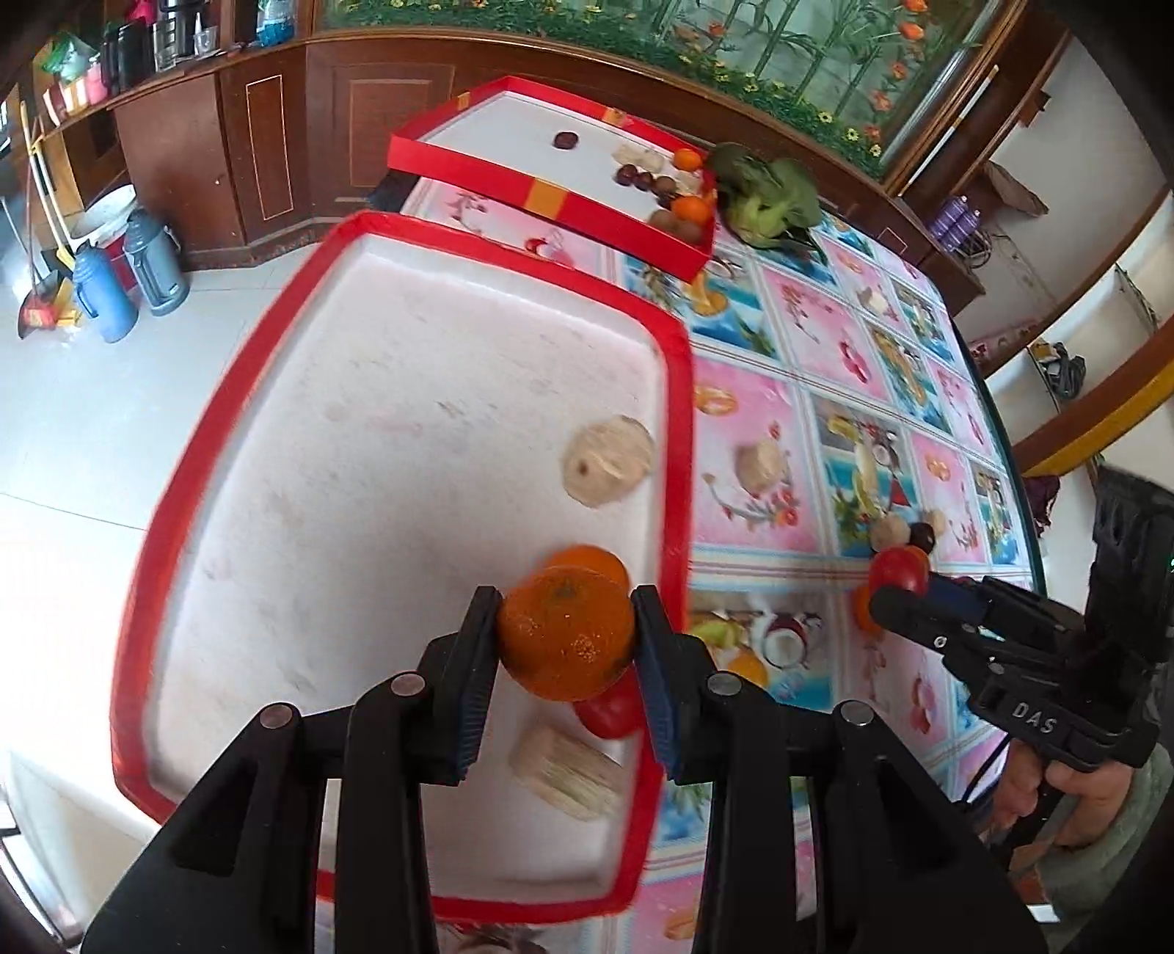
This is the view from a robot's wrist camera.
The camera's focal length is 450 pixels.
The true width of the beige chunk @ column 609, row 455 is 1.7 inches.
The image puts the beige chunk @ column 609, row 455 at a depth of 7.5 inches.
The distance between the lens and the tomato @ column 902, row 568 is 6.1 inches.
